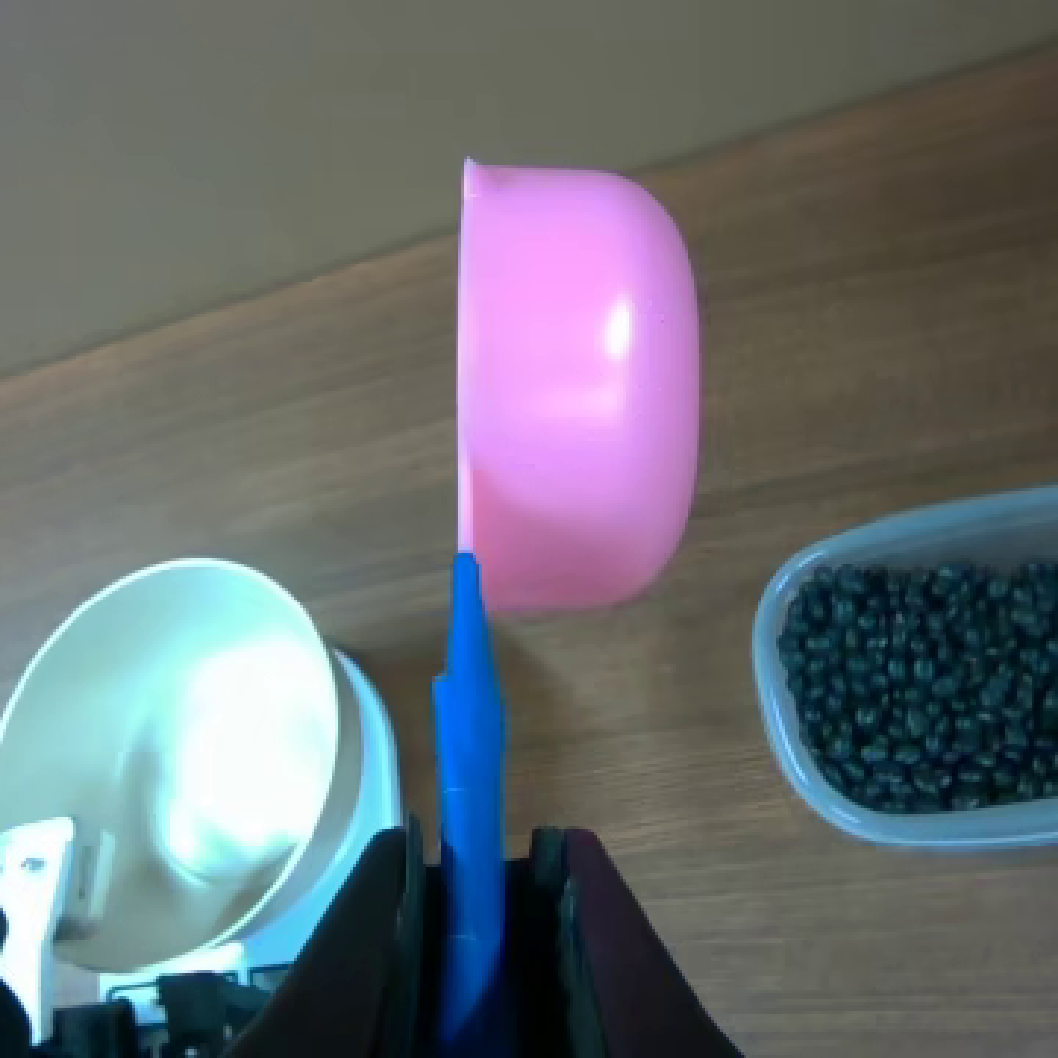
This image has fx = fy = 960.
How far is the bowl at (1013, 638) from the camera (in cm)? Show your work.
Real size ≈ 12.3 cm
Edge pixels: (990, 498), (1047, 843)
Size in the image = √((1047 − 990)² + (843 − 498)²) = 350 px
Distance from the camera = focal length × real size / size in the image = 960 × 12.3 / 350 = 33.7 cm
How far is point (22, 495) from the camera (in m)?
0.625
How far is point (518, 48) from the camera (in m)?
0.499
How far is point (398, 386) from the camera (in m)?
0.564
